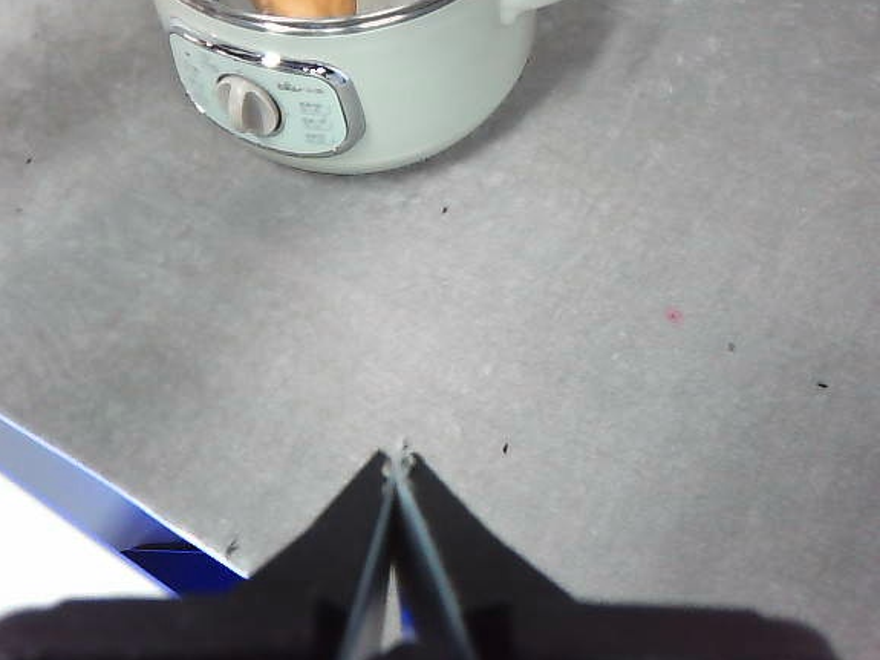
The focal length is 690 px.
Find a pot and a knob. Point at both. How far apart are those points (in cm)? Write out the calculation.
Pot: at (375, 89), depth ≈ 38.2 cm
Knob: at (248, 104), depth ≈ 38.8 cm
Difference in the image plane ≈ 7.2 cm
Depth difference = 38.8 - 38.2 = 0.6 cm
Straight-line distance = sqrt(difference in the image plane^2 + depth difference^2) = sqrt(7.2^2 + 0.6^2) = 7.2 cm
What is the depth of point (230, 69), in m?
0.38
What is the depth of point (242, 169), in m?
0.48
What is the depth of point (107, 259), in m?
0.46
